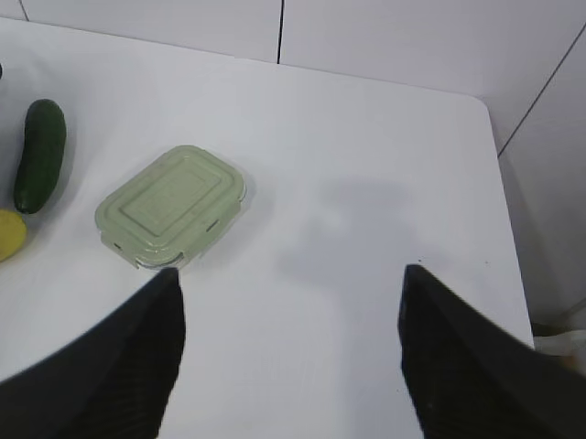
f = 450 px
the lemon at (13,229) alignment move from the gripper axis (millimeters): left by 269, down by 136
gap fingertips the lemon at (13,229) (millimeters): 429
